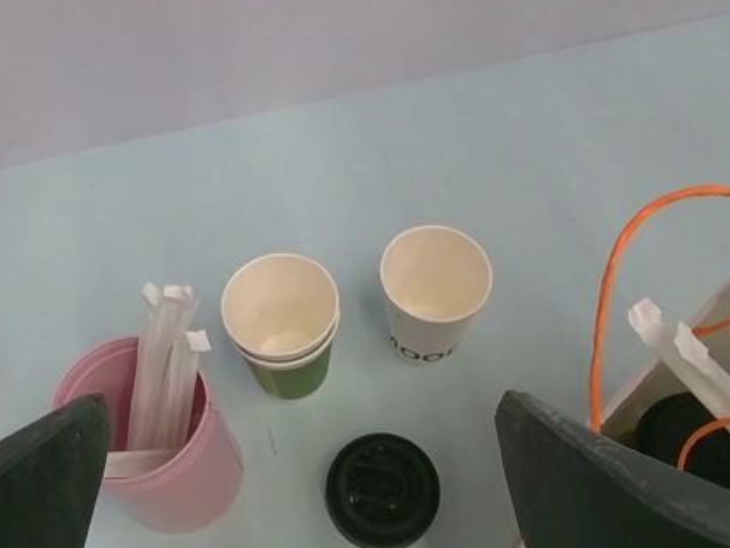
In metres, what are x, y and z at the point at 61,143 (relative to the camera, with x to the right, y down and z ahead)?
(-0.338, -0.145, 0.730)

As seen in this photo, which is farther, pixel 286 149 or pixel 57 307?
pixel 286 149

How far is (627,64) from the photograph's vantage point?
82.2 centimetres

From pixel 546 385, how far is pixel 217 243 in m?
0.345

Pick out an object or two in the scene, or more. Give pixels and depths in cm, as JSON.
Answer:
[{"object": "round black plastic lid", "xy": [383, 490], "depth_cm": 51.1}, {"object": "green-sided paper cup", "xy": [281, 331], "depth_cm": 60.2}]

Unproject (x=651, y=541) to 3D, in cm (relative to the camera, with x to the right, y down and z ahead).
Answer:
(3.6, 3.3, 8.5)

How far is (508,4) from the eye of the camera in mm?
760

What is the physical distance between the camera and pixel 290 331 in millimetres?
602

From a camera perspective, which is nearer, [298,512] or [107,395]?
[107,395]

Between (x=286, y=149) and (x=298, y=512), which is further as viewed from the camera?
(x=286, y=149)

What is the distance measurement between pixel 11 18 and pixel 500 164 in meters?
0.500

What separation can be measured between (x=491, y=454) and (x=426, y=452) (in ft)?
0.179

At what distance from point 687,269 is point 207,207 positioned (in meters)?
0.480

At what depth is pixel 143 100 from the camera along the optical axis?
71.7 cm

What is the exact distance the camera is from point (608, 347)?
2.048ft

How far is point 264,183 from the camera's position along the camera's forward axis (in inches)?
28.49

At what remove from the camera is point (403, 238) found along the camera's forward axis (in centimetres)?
55.3

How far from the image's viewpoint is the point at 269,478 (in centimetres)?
55.3
